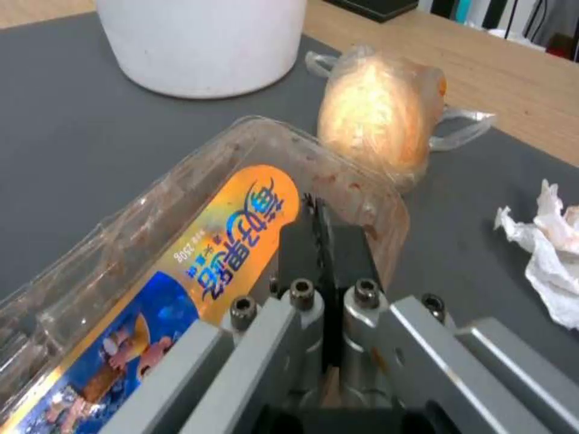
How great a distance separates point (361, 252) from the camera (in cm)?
11.0

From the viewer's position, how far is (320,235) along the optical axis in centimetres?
12.0

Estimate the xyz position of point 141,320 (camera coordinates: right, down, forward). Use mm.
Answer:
(-56, 30, 109)

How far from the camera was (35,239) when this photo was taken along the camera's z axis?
0.164m

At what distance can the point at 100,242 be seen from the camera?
164 mm

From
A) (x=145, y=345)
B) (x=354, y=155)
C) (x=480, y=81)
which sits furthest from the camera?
(x=480, y=81)

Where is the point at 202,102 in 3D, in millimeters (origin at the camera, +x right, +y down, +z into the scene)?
(-79, -75, 262)

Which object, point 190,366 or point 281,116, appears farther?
point 281,116

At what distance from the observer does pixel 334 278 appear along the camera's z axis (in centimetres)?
9.9

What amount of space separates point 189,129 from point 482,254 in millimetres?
214

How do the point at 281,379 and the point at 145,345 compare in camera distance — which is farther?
the point at 145,345

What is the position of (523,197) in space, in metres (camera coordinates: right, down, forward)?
(0.168, -0.009, 0.208)

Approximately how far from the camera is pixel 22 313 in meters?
0.140

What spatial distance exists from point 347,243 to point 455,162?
163 mm

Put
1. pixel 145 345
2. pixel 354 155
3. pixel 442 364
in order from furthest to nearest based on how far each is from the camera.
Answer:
pixel 354 155, pixel 145 345, pixel 442 364

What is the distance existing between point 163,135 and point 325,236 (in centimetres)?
16.0

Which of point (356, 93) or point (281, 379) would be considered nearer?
point (281, 379)

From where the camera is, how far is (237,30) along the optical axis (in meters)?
0.240

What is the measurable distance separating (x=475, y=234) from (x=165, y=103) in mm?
251

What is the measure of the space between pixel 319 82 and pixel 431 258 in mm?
180

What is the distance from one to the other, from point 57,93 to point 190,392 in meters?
0.274

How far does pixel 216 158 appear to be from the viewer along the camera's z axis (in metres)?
0.205

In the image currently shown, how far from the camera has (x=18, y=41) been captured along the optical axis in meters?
0.298
